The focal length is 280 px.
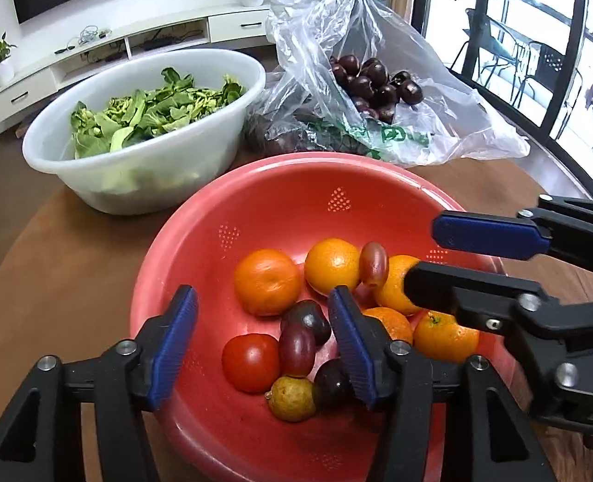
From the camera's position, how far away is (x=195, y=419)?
0.088 meters

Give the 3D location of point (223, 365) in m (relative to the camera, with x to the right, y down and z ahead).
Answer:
(-0.036, 0.065, 0.134)

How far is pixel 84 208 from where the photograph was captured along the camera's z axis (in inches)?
8.50

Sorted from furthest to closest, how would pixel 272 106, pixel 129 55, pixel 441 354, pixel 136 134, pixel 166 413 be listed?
pixel 129 55 > pixel 272 106 > pixel 136 134 > pixel 441 354 > pixel 166 413

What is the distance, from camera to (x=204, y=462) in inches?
2.97

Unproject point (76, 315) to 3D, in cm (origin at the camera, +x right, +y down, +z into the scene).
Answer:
(-15.5, 5.7, 15.5)

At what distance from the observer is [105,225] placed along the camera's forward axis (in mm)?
207

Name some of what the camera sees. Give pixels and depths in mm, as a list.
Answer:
- small yellow-green fruit (292, 400): 121 mm
- red colander (196, 247): 147 mm
- red tomato (251, 364): 129 mm
- mandarin (266, 281): 155 mm

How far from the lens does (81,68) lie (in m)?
1.208

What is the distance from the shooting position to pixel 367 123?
22.4 cm

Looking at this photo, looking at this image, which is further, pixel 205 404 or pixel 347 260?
pixel 347 260

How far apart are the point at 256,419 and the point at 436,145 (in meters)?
0.267

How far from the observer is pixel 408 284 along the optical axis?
102 millimetres

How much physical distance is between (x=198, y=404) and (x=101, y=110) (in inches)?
12.69

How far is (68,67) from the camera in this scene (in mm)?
1137

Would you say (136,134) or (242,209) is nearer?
(242,209)

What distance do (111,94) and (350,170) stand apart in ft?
0.957

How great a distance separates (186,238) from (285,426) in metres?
0.111
